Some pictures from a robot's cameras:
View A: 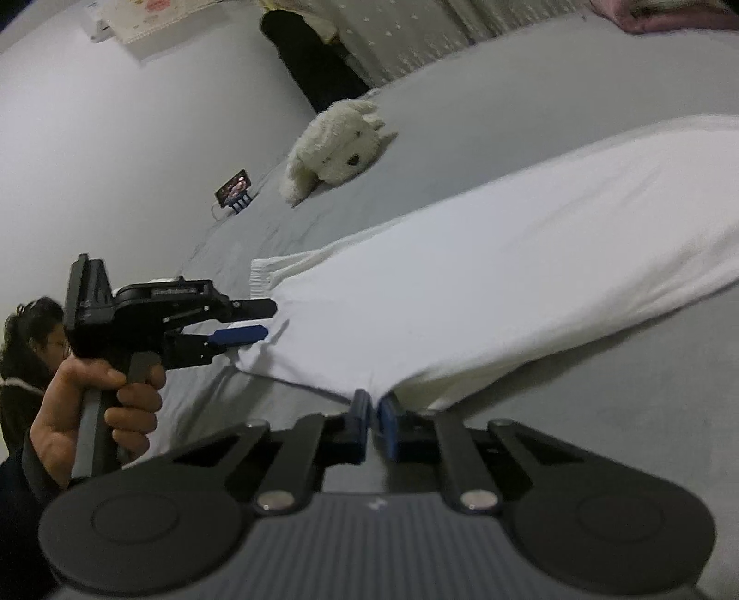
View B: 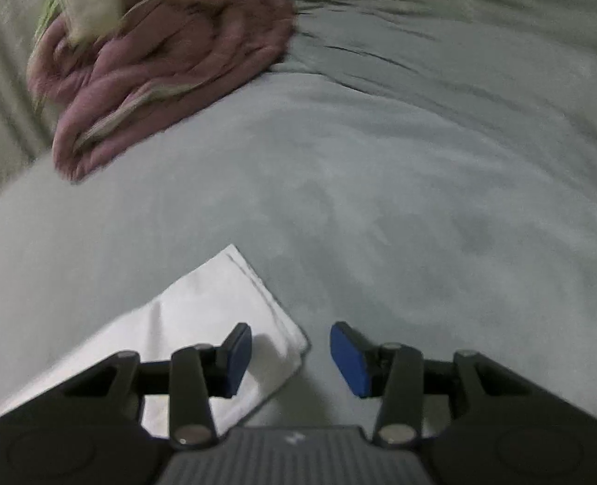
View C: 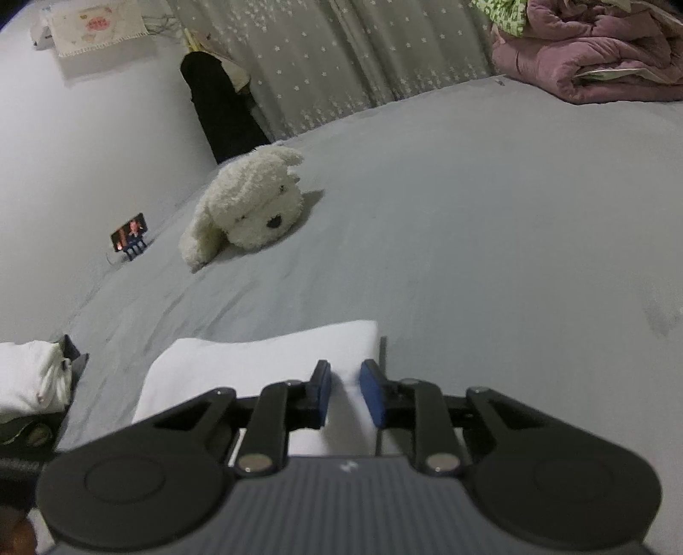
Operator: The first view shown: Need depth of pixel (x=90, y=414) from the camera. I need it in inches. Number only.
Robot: 7.4
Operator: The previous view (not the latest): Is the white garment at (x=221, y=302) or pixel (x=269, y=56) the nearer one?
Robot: white garment at (x=221, y=302)
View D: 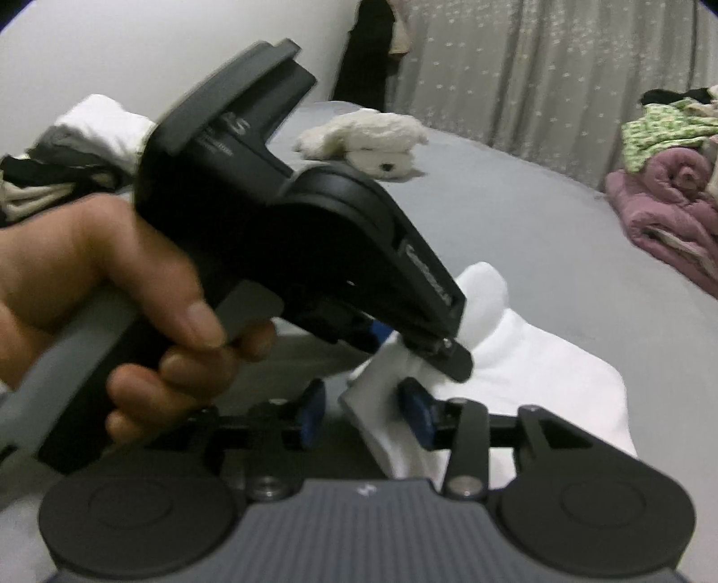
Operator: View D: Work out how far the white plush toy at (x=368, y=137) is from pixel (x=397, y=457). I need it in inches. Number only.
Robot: 20.2
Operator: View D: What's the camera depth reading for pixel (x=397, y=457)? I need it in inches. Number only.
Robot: 5.1
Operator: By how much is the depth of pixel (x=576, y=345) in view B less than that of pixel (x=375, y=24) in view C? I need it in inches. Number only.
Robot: 57.9
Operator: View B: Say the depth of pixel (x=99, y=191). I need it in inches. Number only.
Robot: 17.2
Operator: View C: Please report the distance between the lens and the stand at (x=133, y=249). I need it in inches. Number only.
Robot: 37.1
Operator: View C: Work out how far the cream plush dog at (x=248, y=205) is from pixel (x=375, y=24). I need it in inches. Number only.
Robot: 83.7
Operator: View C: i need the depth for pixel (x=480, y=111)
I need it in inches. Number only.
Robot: 21.0
